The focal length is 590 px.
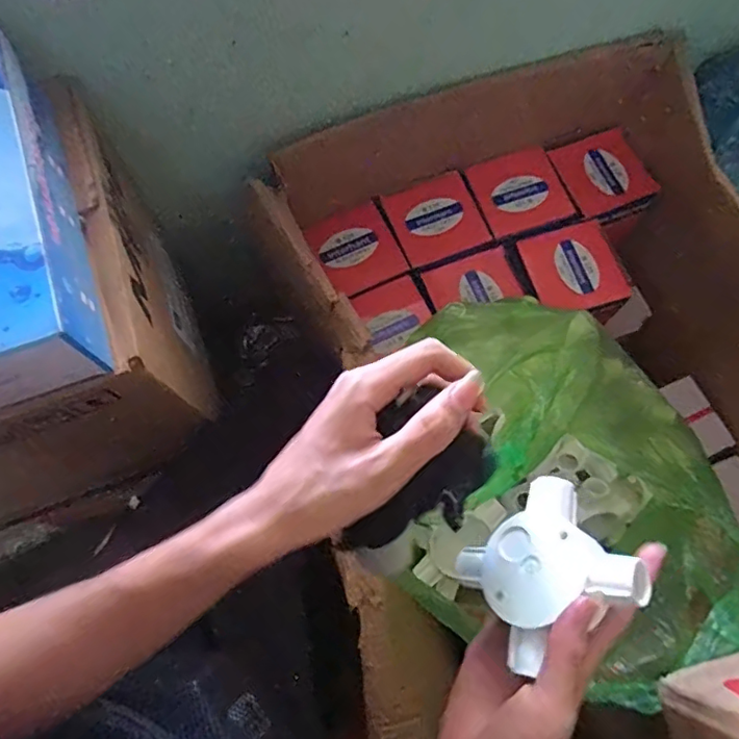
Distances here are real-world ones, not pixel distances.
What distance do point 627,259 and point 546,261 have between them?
0.208 meters

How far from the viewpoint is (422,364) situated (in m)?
0.294

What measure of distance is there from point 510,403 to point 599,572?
0.702 feet

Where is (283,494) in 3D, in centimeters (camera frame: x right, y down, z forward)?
(-4.1, 6.0, 28.1)

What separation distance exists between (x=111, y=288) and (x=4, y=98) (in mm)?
151

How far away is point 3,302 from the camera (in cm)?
37.2

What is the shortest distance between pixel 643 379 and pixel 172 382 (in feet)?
1.721

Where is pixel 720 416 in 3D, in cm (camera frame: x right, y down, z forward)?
(53.1, 7.2, 89.0)

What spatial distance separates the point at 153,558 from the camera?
300 mm

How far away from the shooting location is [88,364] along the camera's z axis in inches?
16.30

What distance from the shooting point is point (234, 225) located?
2.248 feet

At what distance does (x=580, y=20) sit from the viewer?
2.195ft

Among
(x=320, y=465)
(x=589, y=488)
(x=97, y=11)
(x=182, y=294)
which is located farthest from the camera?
(x=182, y=294)

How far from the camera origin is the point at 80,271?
431 mm

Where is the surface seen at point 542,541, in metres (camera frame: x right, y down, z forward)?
(0.099, 0.099, 0.337)

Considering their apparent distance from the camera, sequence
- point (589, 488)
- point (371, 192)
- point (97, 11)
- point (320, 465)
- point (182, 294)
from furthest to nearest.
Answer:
point (371, 192)
point (182, 294)
point (589, 488)
point (97, 11)
point (320, 465)

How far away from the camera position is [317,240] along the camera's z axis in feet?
2.593

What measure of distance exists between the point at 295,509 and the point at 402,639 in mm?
326

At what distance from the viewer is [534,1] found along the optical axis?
2.065 ft

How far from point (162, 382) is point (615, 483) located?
1.693 ft

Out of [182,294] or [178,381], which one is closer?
[178,381]

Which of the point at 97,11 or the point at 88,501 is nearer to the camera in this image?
the point at 97,11
